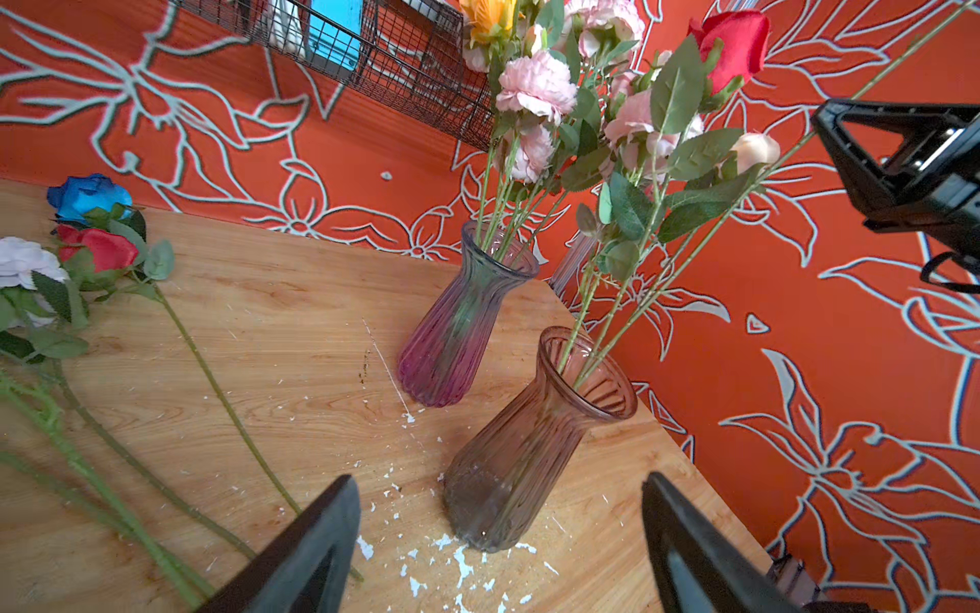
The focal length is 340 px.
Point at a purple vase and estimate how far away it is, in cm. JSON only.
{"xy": [450, 339], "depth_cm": 42.0}
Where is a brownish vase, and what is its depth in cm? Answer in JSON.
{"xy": [525, 455], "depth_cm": 30.8}
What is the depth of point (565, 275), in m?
1.054
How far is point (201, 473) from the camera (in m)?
0.289
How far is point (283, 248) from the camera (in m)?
0.554
